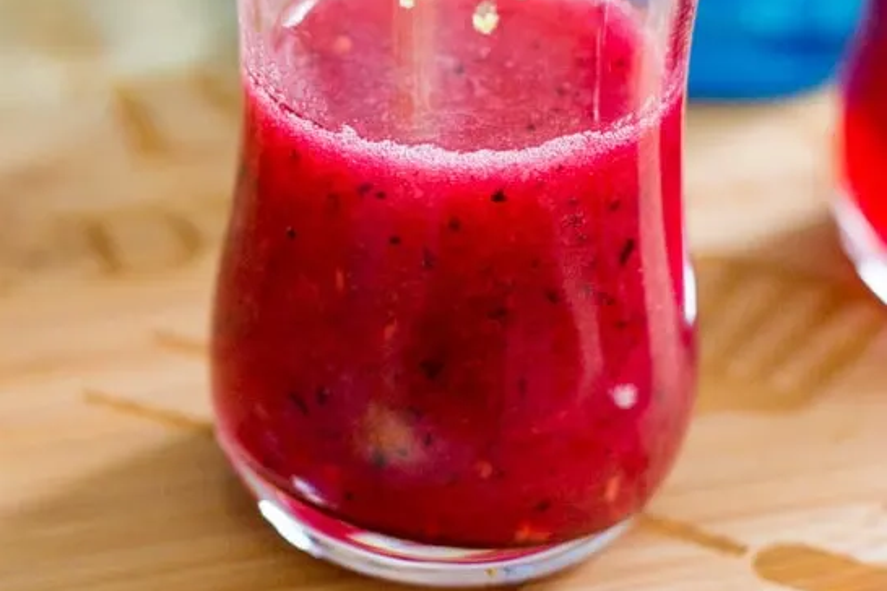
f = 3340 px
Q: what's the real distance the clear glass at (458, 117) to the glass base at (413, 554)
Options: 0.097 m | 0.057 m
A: 0.057 m
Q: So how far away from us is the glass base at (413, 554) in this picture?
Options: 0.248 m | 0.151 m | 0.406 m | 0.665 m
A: 0.406 m
